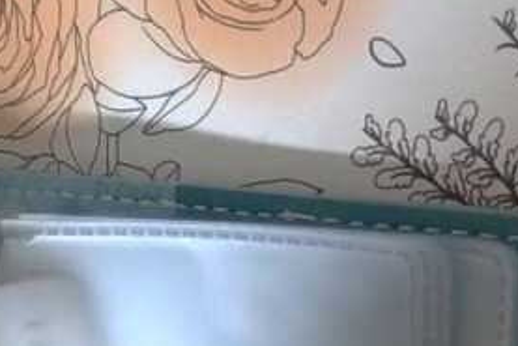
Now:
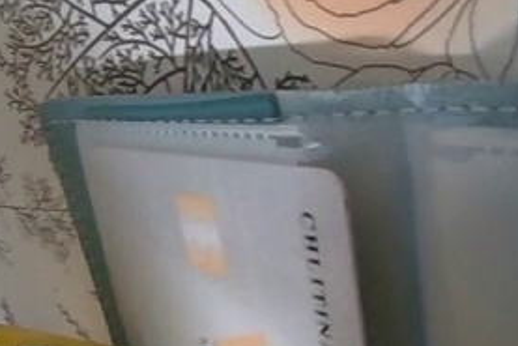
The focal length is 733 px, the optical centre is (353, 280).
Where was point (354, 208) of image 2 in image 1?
out of view
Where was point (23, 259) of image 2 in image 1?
out of view
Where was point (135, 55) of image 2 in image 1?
out of view
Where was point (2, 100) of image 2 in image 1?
out of view
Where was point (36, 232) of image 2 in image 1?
out of view
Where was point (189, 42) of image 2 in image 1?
out of view
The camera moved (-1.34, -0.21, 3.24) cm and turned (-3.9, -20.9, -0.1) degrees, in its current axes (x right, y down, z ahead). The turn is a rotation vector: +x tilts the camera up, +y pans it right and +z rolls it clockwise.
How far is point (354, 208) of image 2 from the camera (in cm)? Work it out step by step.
Match in image 1: out of view, so can't triangulate
Depth by eye: about 7.9 cm
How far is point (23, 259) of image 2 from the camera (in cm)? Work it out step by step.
Match in image 1: out of view, so can't triangulate
Depth by eye: about 16.0 cm
